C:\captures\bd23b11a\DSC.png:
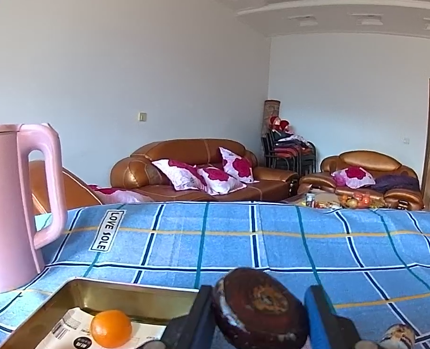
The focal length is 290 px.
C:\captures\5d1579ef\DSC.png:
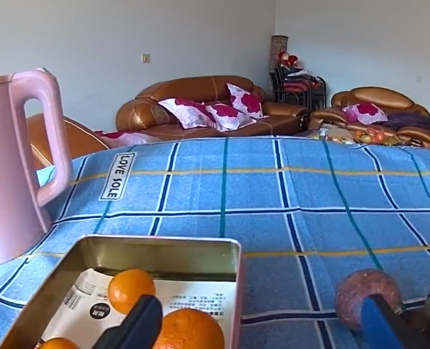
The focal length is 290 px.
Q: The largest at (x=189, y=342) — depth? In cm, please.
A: about 14 cm
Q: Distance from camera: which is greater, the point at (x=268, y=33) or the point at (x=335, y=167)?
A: the point at (x=268, y=33)
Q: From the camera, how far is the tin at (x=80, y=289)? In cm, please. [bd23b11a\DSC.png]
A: about 26 cm
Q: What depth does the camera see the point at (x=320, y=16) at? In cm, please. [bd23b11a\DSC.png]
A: about 350 cm
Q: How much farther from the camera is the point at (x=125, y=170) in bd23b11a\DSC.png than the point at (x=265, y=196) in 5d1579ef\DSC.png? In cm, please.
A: 209 cm
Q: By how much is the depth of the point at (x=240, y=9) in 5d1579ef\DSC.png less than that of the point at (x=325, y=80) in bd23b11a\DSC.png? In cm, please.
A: 60 cm
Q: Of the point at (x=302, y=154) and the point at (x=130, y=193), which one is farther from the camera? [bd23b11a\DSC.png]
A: the point at (x=302, y=154)
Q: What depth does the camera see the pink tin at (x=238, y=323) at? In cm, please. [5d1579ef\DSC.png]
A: about 15 cm
